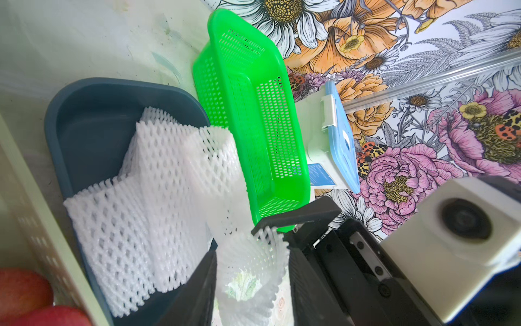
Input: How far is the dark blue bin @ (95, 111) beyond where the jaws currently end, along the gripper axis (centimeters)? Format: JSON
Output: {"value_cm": 14.0}
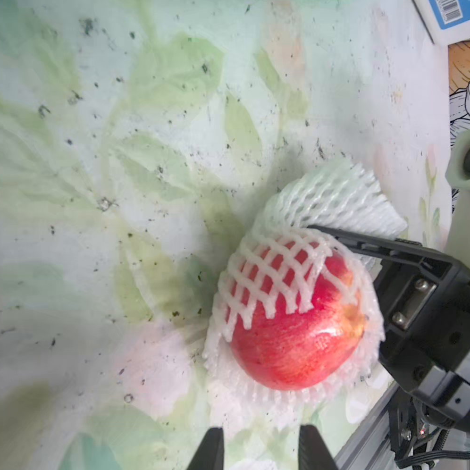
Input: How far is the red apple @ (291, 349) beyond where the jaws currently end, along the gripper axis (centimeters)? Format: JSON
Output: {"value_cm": 3.4}
